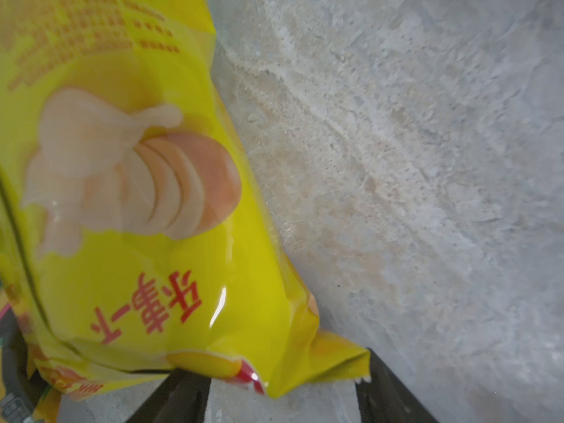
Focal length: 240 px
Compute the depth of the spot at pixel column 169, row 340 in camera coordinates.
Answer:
6.5 centimetres
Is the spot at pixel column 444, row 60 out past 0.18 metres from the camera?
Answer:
No
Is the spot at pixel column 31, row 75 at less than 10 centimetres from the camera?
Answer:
Yes
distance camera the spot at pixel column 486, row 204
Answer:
9.0 centimetres
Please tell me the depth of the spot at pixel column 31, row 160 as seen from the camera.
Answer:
6.2 centimetres
